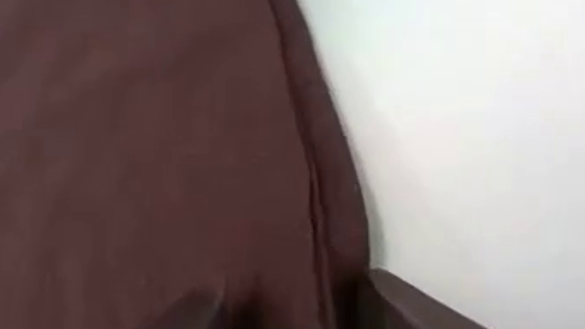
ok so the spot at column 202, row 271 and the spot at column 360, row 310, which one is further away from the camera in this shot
The spot at column 202, row 271
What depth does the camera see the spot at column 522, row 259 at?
Around 10.9cm
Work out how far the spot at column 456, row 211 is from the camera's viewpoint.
Around 11.6cm
